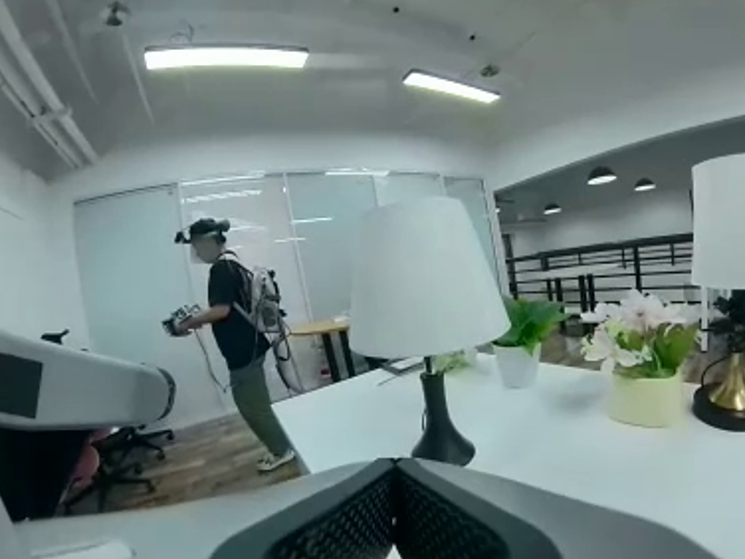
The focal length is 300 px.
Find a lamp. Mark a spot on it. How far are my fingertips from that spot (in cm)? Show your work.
Where the fingertips would meet: at (385, 458), depth ~ 10.7 cm
Lamp: at (426, 292), depth ~ 30.3 cm
Forward = object depth - fingertip depth = 30.3 - 10.7 = 19.6 cm
Right of the fingertips ~ 3.0 cm
Down from the fingertips ~ -7.9 cm
Total distance = sqrt(forward**2 + right**2 + down**2) = sqrt(19.6**2 + 3.0**2 + (-7.9)**2) = 21.3 cm
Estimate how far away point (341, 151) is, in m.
3.153
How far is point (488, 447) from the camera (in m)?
0.420
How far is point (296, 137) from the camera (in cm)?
286.5
